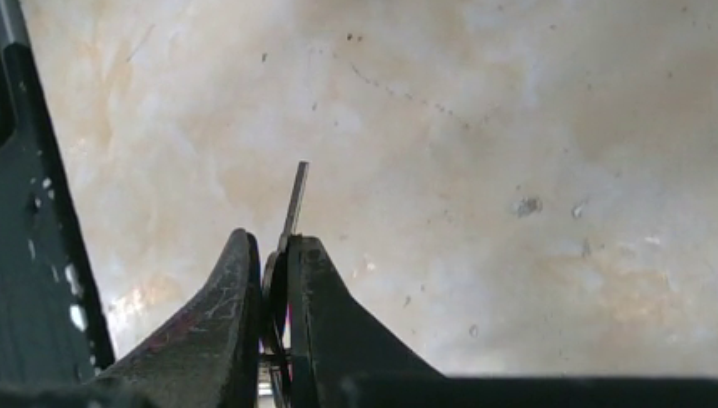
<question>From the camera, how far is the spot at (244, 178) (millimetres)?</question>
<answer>264 millimetres.</answer>
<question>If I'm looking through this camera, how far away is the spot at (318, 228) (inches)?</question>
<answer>9.7 inches.</answer>
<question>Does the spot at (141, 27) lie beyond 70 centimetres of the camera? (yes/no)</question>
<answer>No.</answer>
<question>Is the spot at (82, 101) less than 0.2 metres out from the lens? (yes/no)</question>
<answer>No.</answer>
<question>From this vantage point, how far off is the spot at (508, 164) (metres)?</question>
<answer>0.221 metres.</answer>
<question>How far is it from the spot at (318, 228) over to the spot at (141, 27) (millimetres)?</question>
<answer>128 millimetres.</answer>
